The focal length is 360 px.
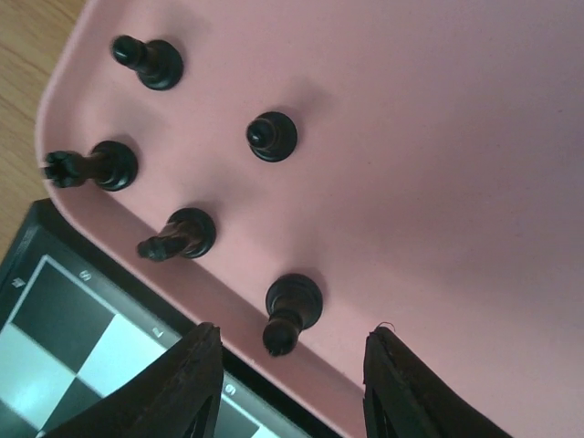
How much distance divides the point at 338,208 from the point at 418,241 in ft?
0.091

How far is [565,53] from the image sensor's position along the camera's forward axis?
99 millimetres

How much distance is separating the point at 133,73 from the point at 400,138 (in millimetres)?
91

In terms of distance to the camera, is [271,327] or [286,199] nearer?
[271,327]

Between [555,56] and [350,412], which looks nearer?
[555,56]

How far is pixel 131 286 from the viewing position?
12.1 centimetres

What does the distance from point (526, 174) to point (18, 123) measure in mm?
178

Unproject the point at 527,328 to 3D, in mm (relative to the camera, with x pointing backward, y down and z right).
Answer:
(-113, 35, 75)

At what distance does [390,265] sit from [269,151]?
5.3 cm

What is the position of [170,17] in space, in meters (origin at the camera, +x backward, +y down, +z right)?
(-0.116, -0.065, -0.040)

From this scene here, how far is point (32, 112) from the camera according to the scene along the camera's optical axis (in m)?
0.133

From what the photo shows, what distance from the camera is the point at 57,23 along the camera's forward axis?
0.411 ft

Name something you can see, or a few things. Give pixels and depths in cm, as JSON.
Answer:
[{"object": "pink tray", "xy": [438, 137], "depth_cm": 10.8}]

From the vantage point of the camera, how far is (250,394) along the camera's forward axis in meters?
0.119

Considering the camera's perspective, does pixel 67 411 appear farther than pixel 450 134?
Yes

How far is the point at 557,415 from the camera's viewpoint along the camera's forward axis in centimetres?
11.6

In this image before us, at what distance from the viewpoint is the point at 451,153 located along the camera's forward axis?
10.8 cm

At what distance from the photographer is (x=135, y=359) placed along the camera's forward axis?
125mm
